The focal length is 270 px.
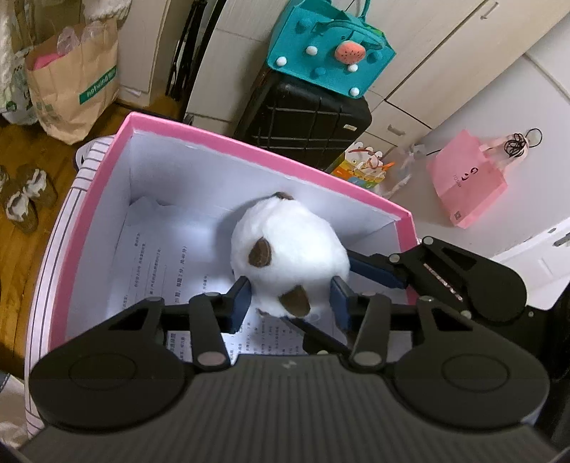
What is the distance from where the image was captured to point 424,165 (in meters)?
1.053

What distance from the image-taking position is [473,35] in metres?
0.578

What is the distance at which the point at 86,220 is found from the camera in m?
0.088

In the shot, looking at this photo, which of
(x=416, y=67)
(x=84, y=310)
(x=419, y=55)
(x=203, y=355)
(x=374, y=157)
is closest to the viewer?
(x=203, y=355)

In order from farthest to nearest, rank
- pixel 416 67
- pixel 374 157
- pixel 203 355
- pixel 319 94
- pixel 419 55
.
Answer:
pixel 374 157, pixel 416 67, pixel 419 55, pixel 319 94, pixel 203 355

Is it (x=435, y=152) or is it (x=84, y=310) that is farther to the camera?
(x=435, y=152)

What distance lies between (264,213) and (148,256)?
10.3cm

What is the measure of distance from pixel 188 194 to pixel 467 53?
1.047 meters

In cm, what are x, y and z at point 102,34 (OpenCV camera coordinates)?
(-52.3, -52.8, 47.4)

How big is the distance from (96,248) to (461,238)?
1.059 m

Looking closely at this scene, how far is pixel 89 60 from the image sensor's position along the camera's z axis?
47.9 centimetres

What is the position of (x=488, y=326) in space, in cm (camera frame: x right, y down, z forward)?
(11.0, 5.8, 10.5)

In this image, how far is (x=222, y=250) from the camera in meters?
0.215

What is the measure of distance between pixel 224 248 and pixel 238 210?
43 millimetres

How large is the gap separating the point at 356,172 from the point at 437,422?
3.789 feet

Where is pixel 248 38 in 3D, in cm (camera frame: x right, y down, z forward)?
(-11.4, -54.0, 65.3)

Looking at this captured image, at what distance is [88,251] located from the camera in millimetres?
96

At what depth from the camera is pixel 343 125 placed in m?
0.735

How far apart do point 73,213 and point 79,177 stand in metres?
0.034

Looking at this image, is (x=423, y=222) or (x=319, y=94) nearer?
(x=319, y=94)

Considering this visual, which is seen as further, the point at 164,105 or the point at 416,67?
the point at 164,105

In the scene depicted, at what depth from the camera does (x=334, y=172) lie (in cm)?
113.9

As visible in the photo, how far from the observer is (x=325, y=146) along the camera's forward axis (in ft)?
2.669
